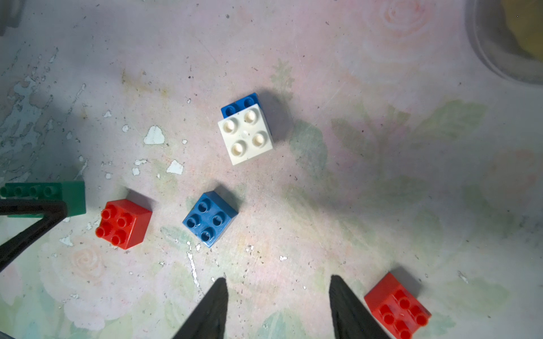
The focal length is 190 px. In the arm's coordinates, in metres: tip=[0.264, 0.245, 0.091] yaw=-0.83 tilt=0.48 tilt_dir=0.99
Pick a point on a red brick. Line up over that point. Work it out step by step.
Red brick: at (396, 305)
Going straight down, the gripper lands at: (285, 233)
Offset right in the picture ≈ 0.088 m
Offset up in the picture ≈ -0.044 m
Picture right, in the arm's axes = (cos(yaw), sin(yaw)) = (cos(-0.83), sin(-0.83)) = (0.675, -0.738)
Picture up, in the arm's axes = (-sin(yaw), cos(yaw)) = (0.738, 0.675)
Move = offset right × picture right + offset up × picture up = 0.088 × (0.675, -0.738) + (-0.044) × (0.738, 0.675) = (0.027, -0.095) m
New position = tip + move = (0.264, 0.245) + (0.027, -0.095) = (0.291, 0.150) m
Distance to move = √(0.027² + (-0.095)²) = 0.099 m
Already lined up (within 0.02 m)? 0.099 ≥ 0.02, so no
